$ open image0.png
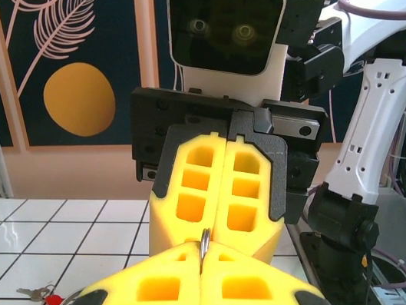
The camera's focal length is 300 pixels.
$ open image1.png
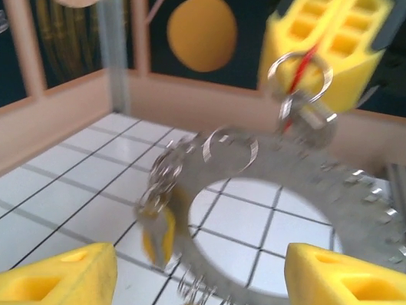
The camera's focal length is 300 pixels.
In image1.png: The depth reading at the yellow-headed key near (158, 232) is 173 mm.
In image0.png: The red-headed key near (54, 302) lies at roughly 439 mm from the camera.
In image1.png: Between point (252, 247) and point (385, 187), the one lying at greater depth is point (385, 187).
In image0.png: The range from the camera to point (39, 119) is 746 mm.
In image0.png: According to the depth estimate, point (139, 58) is 691 mm from the camera.
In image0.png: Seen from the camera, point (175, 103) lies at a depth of 147 mm.
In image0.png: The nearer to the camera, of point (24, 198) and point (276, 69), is point (276, 69).
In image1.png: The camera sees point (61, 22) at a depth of 671 mm.
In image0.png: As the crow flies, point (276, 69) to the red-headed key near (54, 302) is 465 mm.
